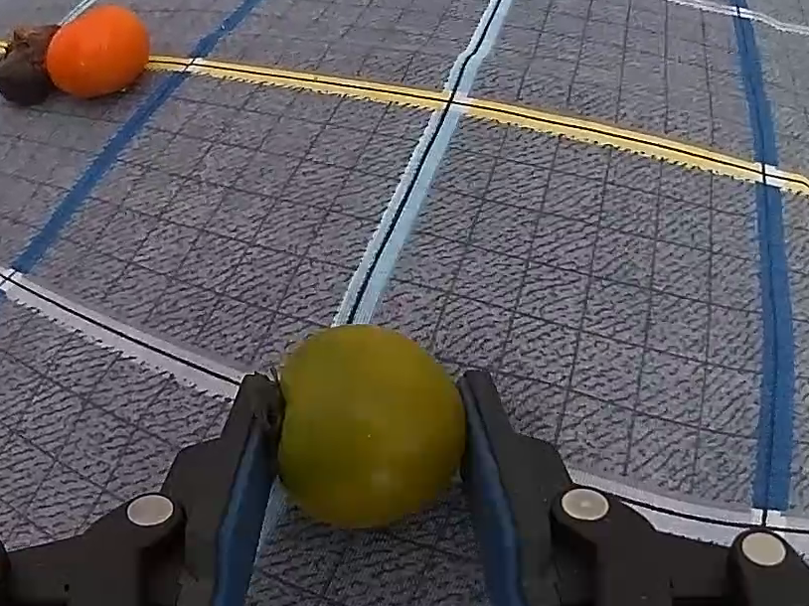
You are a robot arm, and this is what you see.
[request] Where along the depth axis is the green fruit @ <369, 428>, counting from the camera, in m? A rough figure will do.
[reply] I'd estimate 0.10 meters.
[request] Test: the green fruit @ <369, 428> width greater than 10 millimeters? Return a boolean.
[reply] True
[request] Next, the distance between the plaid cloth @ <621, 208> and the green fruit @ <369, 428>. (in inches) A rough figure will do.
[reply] They're about 4 inches apart.
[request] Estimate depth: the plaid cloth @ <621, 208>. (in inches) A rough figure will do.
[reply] Depth: 6 inches.
